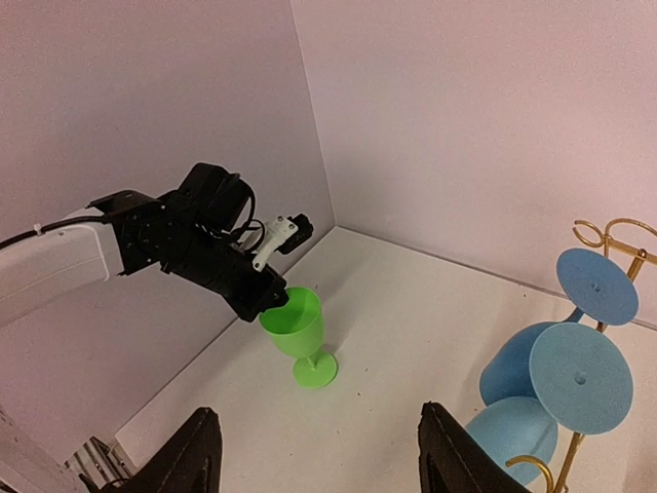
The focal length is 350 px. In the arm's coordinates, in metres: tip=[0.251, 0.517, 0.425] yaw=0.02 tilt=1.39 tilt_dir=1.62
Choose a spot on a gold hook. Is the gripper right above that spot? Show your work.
Gold hook: at (530, 459)
Spot straight below the gripper: below the picture
Error right in the picture ≈ 0.093 m
Error up in the picture ≈ -0.001 m
Picture right, in the arm's axes = (cos(yaw), sin(yaw)) = (cos(0.02), sin(0.02)) = (1.000, 0.020)
Picture up, in the arm's axes = (-sin(yaw), cos(yaw)) = (-0.020, 1.000)
Move = error right × picture right + error up × picture up = 0.093 × (1.000, 0.020) + (-0.001) × (-0.020, 1.000) = (0.093, 0.001) m
Target = tip + move = (0.251, 0.517) + (0.093, 0.001) = (0.344, 0.518) m
Length of the move = √(0.093² + 0.001²) = 0.093 m
Lined up (within 0.02 m)? 0.093 ≥ 0.02, so no
